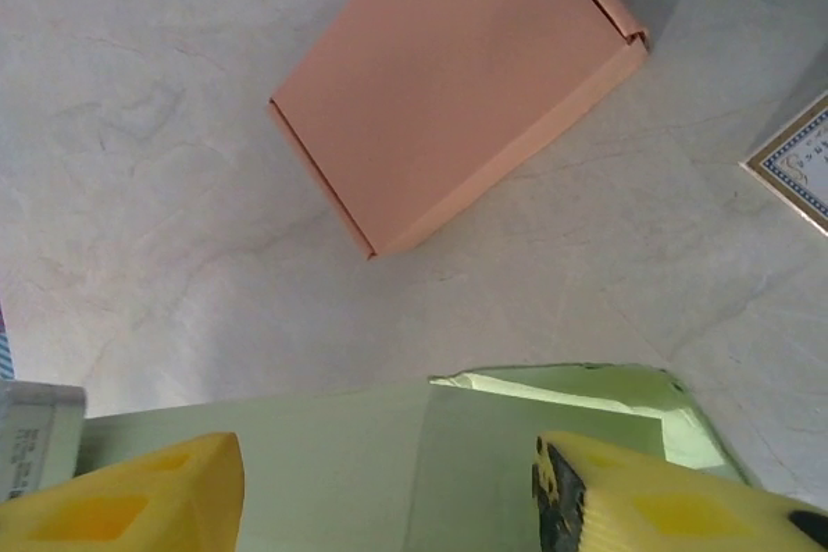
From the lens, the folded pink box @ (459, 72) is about 23.2cm away.
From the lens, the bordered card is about 19.7cm away.
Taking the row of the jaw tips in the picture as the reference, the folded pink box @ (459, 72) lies above it.
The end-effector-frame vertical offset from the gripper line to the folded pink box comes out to 3.9cm up.
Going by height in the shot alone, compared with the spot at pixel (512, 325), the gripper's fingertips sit lower.
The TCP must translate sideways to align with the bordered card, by 15.0cm right.
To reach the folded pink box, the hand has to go right.
